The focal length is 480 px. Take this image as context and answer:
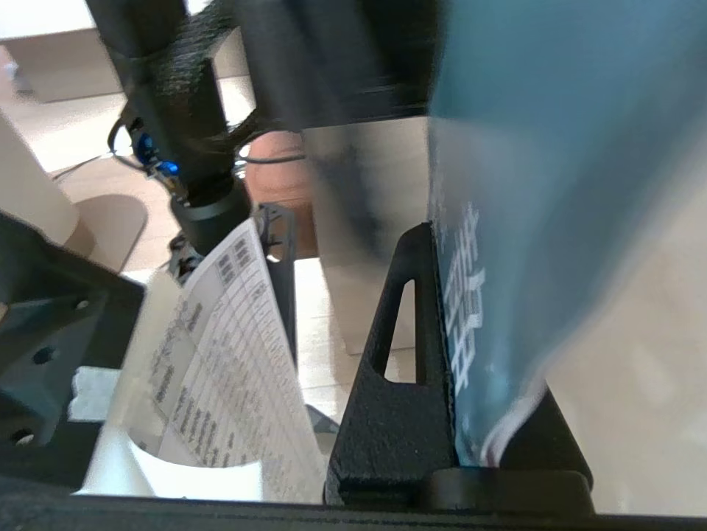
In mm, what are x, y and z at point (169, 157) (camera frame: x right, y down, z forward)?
(-162, -96, 431)

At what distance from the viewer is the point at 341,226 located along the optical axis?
0.81 m

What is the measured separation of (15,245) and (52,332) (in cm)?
3.6

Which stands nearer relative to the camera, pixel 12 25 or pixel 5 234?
pixel 5 234

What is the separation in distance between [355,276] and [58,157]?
4.943 feet

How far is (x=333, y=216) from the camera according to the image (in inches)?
31.41

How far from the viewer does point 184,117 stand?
407 mm

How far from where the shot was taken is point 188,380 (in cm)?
23.5

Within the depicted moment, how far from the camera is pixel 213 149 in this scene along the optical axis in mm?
448

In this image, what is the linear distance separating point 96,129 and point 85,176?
301 mm

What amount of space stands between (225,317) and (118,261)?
1.31 m

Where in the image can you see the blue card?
(542, 148)

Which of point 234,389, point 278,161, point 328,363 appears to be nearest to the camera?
point 234,389

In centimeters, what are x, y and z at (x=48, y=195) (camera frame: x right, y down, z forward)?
(-85.3, -19.7, 138.6)

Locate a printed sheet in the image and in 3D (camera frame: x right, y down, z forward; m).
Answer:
(225, 332), at (-0.073, 0.038, 0.278)

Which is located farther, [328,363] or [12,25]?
[12,25]

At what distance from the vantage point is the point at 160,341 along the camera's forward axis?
21.5 centimetres

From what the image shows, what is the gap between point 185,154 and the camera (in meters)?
0.43

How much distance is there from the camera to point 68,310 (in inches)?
7.69
